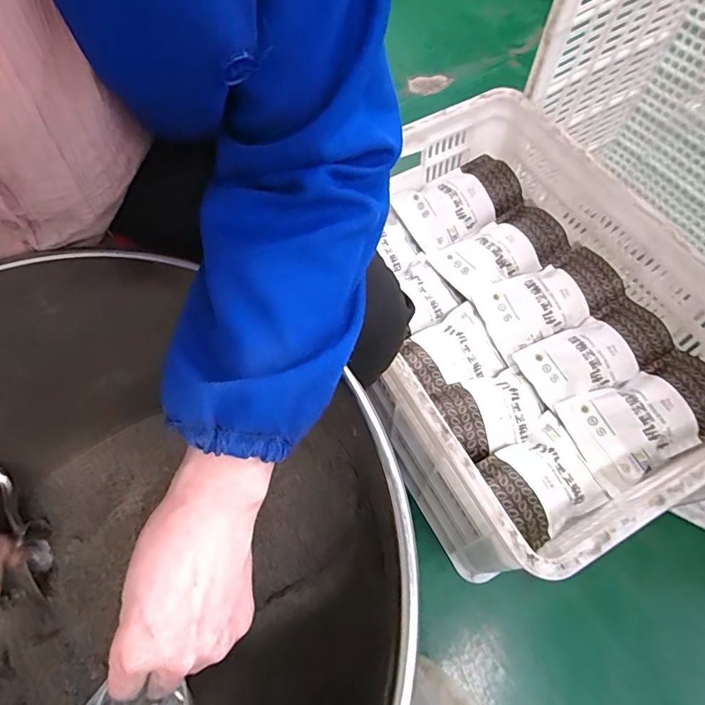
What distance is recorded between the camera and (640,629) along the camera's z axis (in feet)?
2.53

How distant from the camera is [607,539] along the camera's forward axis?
471 millimetres

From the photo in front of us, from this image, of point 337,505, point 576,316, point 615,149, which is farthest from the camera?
point 615,149

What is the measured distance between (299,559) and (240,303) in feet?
1.18

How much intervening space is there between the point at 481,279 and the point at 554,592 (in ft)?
1.73

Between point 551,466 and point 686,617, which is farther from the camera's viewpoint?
point 686,617

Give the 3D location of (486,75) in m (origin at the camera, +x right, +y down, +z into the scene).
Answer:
(0.403, -0.832, 1.445)

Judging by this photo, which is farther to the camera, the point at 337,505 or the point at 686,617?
the point at 686,617

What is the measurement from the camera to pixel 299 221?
30.5 cm

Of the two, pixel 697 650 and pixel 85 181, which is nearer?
pixel 85 181

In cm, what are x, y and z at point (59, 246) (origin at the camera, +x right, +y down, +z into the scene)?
(-25.0, -9.0, 41.0)

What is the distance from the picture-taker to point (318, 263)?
315 mm

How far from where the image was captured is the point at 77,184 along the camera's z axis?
30.6 centimetres

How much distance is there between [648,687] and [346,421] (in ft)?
2.22

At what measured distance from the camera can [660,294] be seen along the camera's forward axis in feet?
2.42

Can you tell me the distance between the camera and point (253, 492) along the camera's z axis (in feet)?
1.00

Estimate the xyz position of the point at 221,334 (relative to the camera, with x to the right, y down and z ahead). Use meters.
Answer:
(-0.083, -0.011, 0.305)

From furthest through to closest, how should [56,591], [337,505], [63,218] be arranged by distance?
[56,591]
[337,505]
[63,218]

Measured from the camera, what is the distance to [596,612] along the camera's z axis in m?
0.78

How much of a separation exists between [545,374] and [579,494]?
0.574 ft

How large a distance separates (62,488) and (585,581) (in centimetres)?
81.8

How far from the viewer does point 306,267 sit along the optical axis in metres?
0.31

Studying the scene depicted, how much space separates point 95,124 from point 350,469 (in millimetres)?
379
